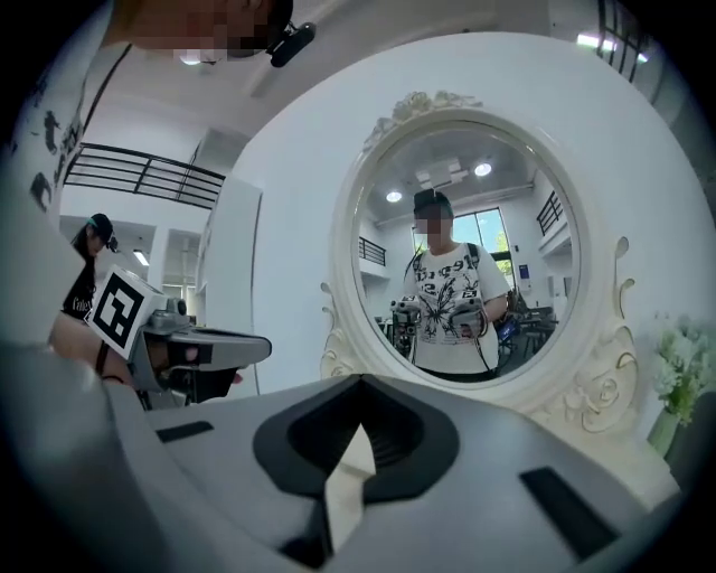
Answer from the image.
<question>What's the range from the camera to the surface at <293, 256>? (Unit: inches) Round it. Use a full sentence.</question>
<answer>The camera sees the surface at <293, 256> at a depth of 24 in.</answer>
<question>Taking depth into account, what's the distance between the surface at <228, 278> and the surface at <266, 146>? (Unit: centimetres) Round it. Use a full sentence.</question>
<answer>From the surface at <228, 278> to the surface at <266, 146> it is 121 cm.</answer>
